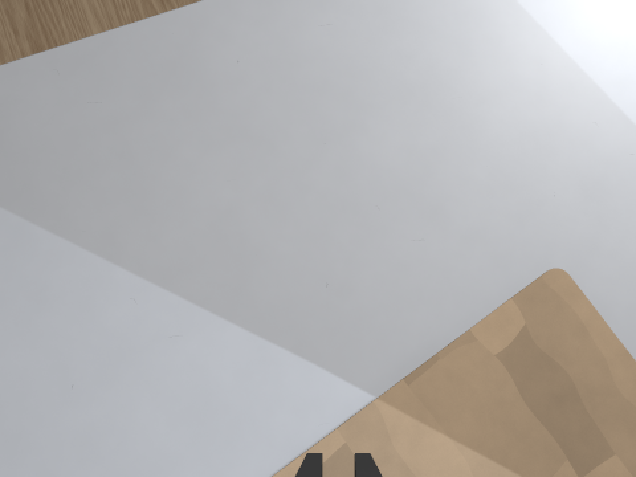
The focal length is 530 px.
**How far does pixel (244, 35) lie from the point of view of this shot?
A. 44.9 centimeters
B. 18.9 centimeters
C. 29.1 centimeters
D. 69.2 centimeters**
A. 44.9 centimeters

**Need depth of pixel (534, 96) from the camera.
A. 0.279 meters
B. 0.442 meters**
B. 0.442 meters

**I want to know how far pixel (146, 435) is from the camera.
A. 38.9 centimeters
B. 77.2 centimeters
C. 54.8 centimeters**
A. 38.9 centimeters

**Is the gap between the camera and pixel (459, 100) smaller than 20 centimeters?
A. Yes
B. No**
B. No

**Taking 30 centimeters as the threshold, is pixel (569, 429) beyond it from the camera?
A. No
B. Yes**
B. Yes

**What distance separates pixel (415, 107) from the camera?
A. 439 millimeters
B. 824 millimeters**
A. 439 millimeters

